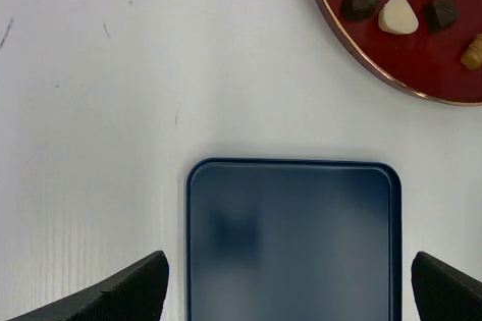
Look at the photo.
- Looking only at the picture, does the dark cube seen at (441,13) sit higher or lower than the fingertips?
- higher
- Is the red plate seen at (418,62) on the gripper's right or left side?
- right
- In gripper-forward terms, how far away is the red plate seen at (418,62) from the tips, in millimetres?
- 258 millimetres
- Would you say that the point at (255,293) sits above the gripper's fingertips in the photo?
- no
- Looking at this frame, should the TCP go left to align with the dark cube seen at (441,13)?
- no
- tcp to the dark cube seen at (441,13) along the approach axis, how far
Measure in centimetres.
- 28.2 centimetres
